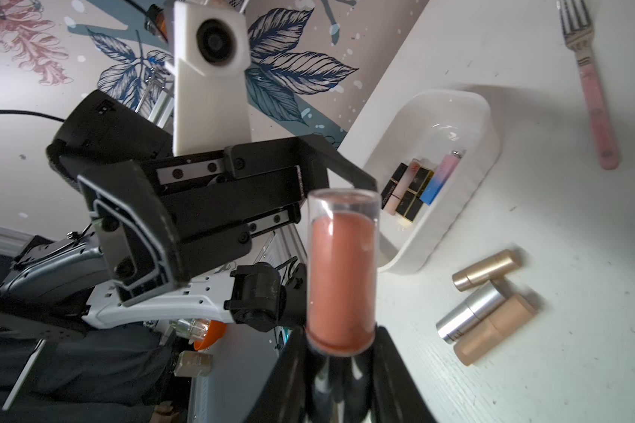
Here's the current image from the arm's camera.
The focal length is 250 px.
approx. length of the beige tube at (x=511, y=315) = 8.1 cm.
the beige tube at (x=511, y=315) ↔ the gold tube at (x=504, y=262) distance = 4.6 cm.
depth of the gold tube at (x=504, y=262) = 25.1 cm.
